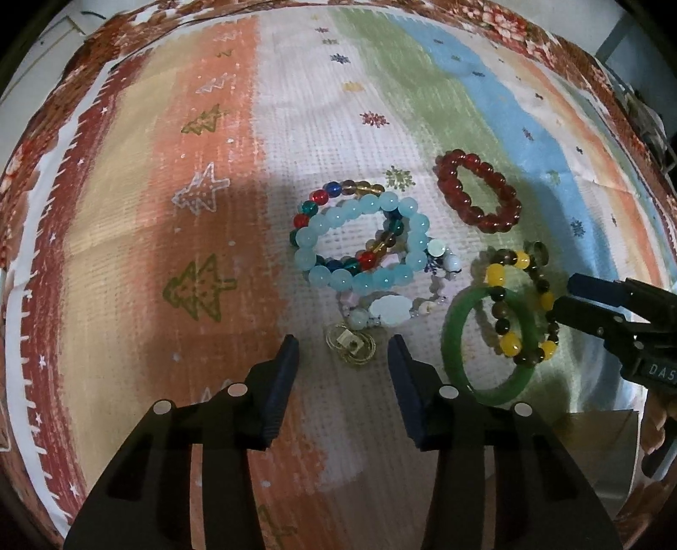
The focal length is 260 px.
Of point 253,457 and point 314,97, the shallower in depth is point 253,457.
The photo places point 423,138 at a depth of 177 mm.
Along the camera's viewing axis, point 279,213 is 143 mm out.
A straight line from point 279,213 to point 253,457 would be 132 mm long.
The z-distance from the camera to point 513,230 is 162 mm.
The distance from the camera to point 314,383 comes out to 117 mm.
